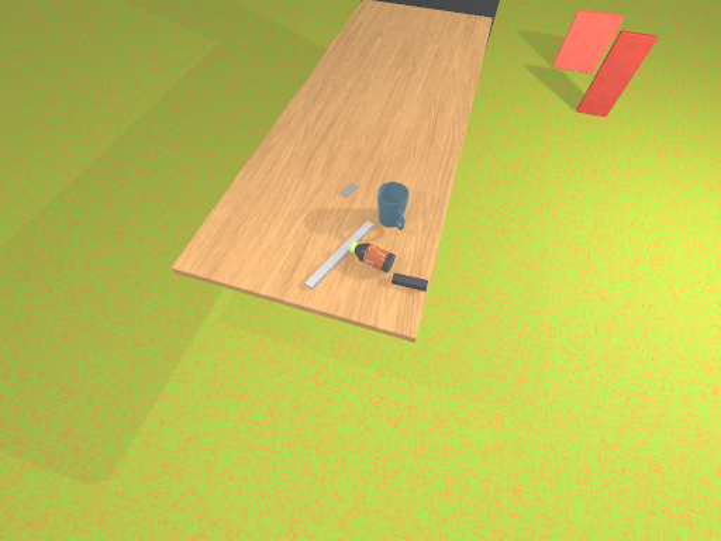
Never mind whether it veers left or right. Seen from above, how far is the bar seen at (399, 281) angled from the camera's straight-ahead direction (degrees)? 76
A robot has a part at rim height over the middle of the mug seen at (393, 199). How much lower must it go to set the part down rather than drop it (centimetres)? 10.3
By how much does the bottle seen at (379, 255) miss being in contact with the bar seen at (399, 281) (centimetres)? 1.7
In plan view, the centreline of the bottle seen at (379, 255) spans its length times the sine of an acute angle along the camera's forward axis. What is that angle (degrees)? 29
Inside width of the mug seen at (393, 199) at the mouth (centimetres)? 8.4
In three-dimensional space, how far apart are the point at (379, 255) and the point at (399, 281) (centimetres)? 8.5
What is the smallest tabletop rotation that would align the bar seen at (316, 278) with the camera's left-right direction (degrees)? 52
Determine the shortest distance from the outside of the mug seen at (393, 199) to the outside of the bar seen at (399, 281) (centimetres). 13.5
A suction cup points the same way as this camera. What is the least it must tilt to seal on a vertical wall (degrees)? 57
